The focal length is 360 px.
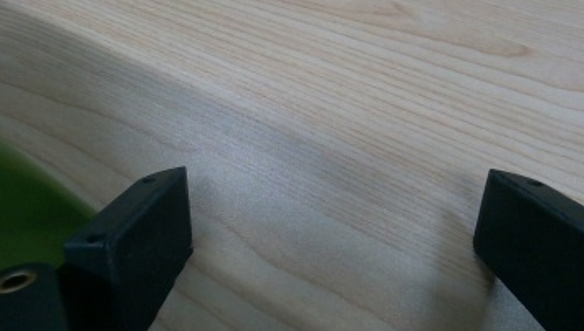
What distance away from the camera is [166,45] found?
0.469 ft

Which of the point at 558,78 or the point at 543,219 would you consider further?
the point at 558,78

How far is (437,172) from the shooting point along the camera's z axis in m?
0.113

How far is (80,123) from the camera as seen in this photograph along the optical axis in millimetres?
127

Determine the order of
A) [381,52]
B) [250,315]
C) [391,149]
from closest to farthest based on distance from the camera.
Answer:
[250,315], [391,149], [381,52]

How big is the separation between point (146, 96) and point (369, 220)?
0.090 m

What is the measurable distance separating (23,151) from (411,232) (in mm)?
129

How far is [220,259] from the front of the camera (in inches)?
4.05

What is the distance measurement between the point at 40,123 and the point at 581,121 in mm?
187

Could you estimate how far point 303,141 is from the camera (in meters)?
0.120

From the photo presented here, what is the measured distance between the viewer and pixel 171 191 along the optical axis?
0.082m

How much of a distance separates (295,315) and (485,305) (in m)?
0.051

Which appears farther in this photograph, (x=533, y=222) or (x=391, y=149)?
(x=391, y=149)

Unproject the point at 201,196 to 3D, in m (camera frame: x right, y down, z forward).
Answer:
(-0.028, 0.010, 0.112)

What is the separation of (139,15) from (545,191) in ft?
0.512

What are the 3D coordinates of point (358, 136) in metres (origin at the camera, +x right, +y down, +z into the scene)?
(0.022, -0.010, 0.120)

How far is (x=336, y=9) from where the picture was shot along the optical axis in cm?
15.0

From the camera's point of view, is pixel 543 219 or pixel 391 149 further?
pixel 391 149

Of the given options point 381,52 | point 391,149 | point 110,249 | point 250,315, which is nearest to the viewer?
point 110,249

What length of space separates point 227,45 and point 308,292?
0.320 feet

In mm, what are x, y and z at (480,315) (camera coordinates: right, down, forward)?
(50, 40, 93)

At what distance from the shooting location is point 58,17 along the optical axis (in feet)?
0.501

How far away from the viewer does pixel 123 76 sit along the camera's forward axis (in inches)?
5.35
